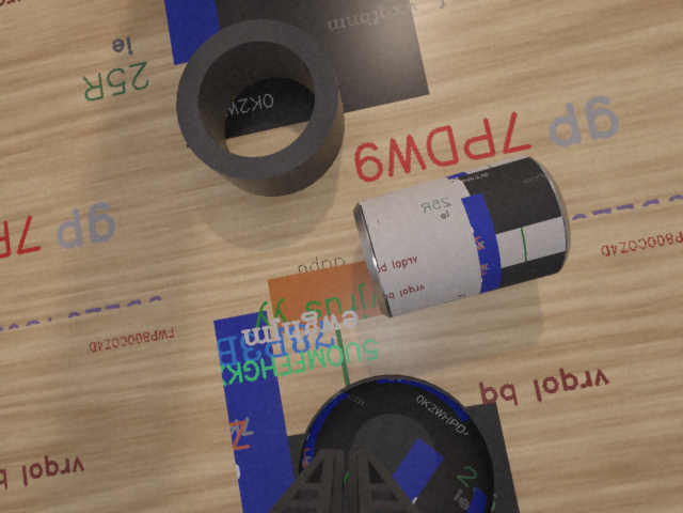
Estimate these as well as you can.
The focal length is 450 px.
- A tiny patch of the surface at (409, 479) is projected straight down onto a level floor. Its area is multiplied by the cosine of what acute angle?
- 0 deg
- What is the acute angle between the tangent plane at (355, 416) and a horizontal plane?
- 27 deg
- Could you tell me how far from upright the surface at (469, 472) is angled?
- 50 deg
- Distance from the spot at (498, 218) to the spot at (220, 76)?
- 20.5 centimetres
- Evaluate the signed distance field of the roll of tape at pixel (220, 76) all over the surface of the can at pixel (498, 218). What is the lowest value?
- 4.0 centimetres
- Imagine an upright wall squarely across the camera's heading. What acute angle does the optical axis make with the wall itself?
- 7 deg
